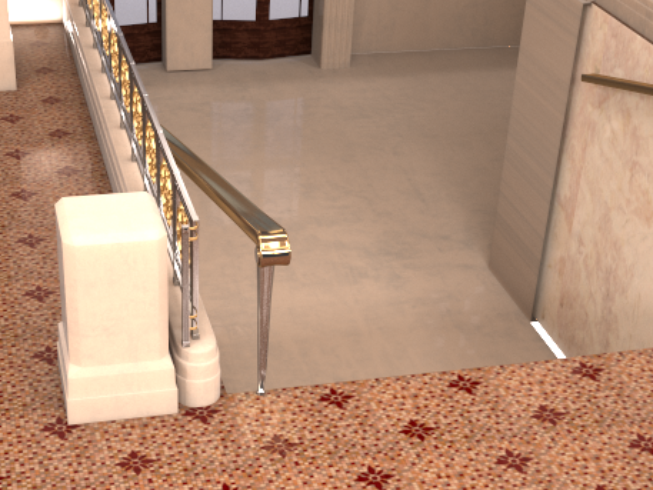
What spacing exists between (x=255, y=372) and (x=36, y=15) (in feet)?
11.4

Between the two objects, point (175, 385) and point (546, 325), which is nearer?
point (175, 385)

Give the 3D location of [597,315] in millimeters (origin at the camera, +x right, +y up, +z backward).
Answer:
(2257, -589, -10574)

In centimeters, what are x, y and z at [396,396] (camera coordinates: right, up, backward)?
(29, -63, -524)

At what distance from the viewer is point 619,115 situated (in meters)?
10.0

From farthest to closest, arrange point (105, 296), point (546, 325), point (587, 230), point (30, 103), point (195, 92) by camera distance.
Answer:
point (195, 92)
point (546, 325)
point (587, 230)
point (30, 103)
point (105, 296)

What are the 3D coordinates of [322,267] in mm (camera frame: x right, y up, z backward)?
(-45, -229, -12428)

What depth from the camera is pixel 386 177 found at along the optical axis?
14.4m

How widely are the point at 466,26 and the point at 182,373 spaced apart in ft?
46.0

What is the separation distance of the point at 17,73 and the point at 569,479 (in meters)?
5.03

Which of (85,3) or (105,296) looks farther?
(85,3)

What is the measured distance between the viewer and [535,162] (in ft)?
37.4

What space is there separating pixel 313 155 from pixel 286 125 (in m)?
0.94

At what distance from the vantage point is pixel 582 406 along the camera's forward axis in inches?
207

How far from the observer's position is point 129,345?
485cm

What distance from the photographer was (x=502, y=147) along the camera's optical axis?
603 inches

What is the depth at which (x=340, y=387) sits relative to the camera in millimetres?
5270

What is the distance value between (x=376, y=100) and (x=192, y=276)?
11.8 m

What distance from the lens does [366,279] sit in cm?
1227

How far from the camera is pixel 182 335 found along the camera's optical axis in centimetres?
500

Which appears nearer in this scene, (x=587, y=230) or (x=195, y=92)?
(x=587, y=230)

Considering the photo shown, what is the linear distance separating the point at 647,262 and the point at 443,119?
21.7 ft

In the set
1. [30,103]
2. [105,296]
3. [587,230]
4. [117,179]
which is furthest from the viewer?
[587,230]
